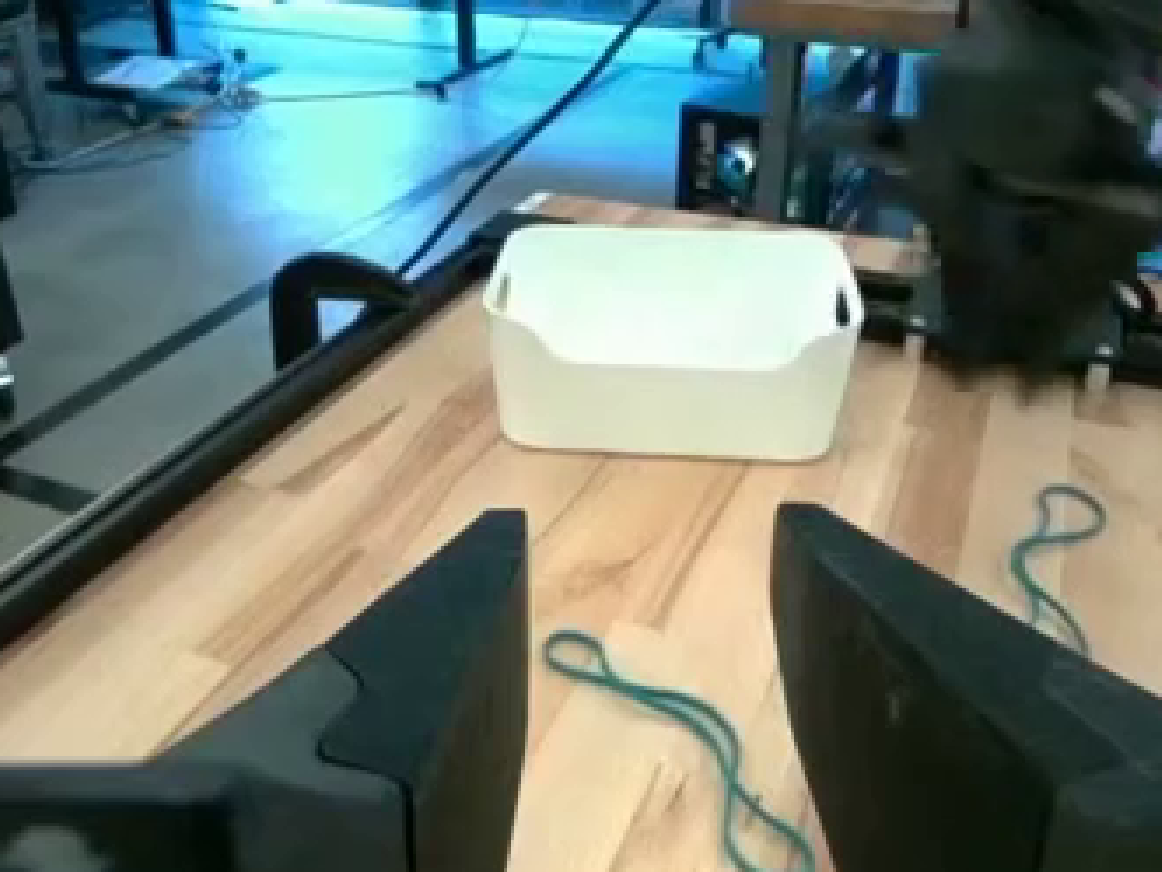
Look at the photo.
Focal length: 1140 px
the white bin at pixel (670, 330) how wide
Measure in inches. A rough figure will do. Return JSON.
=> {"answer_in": 7}
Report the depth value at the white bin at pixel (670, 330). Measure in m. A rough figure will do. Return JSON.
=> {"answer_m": 0.68}
